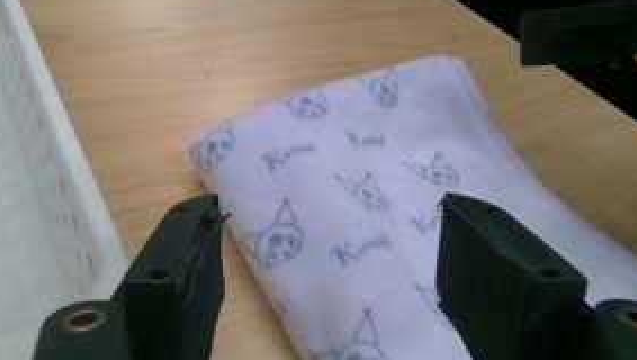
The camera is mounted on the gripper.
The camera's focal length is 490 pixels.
does the spot at pixel (28, 255) sit further than 8.2 centimeters away from the lens
A: No B: Yes
B: Yes
does the towel @ (390, 232) sit further than 40 centimeters away from the lens
A: No B: Yes
A: No
does the spot at pixel (32, 235) sit further than 30 centimeters away from the lens
A: No B: Yes
A: No
